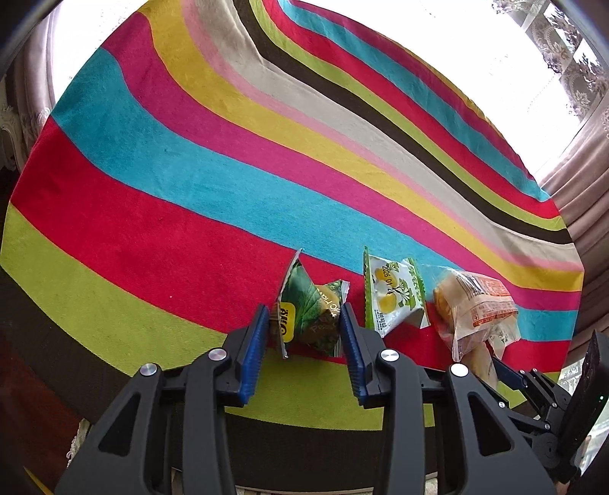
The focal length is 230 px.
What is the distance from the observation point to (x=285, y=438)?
9.8 cm

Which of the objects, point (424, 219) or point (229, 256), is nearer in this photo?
point (229, 256)

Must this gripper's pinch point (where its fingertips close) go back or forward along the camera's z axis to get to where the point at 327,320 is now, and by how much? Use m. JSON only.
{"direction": "back", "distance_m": 0.020}

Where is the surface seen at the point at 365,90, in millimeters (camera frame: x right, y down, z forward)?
(95, -259, 299)

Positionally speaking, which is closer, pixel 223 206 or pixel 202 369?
pixel 202 369

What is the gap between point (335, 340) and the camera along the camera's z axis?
118 millimetres

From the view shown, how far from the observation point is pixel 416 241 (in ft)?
0.728

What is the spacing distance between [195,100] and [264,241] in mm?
158

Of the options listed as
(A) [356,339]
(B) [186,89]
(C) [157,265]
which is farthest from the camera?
(B) [186,89]

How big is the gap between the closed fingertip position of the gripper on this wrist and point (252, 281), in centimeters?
3.7

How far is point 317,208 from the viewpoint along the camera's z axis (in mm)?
189

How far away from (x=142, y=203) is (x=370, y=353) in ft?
0.533

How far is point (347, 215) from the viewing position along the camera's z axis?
7.83 inches

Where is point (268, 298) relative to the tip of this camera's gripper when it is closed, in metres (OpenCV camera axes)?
(-0.022, -0.008, 0.006)

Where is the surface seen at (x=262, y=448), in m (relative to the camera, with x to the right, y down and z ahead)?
(-0.023, 0.103, 0.091)

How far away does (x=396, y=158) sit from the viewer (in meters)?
0.283

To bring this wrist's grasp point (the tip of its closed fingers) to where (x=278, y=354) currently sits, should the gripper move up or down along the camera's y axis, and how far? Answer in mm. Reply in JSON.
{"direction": "down", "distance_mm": 22}

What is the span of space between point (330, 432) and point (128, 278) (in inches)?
5.79

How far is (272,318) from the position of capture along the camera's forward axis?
11.1 cm

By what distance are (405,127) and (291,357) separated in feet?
1.223

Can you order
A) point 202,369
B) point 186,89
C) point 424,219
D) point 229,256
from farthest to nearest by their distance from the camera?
1. point 424,219
2. point 186,89
3. point 229,256
4. point 202,369

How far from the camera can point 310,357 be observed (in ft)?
0.421

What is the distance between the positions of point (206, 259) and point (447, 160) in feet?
1.412

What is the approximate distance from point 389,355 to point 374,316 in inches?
2.23

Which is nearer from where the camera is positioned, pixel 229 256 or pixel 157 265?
pixel 157 265

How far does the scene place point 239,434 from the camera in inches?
3.61

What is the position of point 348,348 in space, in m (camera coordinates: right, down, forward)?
(0.018, 0.039, 0.091)
